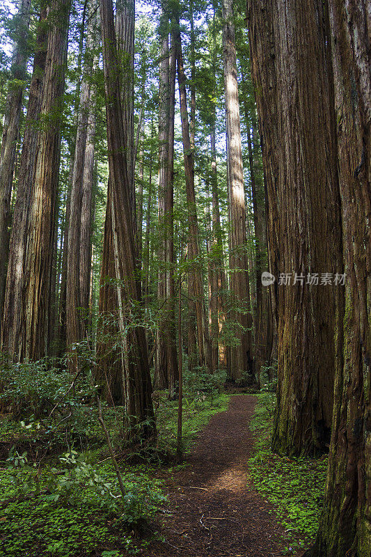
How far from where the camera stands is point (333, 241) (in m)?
4.02

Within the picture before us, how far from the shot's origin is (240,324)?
1170 cm

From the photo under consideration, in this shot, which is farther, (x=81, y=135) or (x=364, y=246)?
(x=81, y=135)

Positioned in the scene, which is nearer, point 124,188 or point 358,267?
point 358,267

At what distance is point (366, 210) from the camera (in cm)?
167

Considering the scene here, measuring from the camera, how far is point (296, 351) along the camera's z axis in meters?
4.12

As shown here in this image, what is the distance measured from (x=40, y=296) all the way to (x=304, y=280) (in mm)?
5352

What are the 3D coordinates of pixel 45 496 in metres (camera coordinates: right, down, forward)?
(-1.09, 1.70, 2.54)

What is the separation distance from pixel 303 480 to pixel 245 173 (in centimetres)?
1721

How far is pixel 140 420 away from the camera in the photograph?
441 cm

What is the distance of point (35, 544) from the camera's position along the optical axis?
85.9 inches

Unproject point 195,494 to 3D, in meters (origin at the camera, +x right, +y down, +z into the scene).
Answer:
(0.10, 2.26, 3.41)

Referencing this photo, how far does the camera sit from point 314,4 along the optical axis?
4.32 meters

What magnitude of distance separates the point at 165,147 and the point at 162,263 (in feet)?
26.4

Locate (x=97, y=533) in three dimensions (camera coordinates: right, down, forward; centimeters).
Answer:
(-64, 184, 236)

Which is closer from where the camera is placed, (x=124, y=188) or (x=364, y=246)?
(x=364, y=246)

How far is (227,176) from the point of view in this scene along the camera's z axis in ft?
43.5

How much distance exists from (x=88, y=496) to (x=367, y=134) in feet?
11.2

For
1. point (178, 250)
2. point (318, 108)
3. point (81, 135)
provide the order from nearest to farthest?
point (318, 108) < point (178, 250) < point (81, 135)

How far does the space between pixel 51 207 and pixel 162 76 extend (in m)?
8.18

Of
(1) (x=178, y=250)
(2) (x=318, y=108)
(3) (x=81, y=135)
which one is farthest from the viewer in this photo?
(3) (x=81, y=135)

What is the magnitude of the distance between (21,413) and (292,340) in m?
4.67

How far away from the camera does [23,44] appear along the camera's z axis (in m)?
11.2
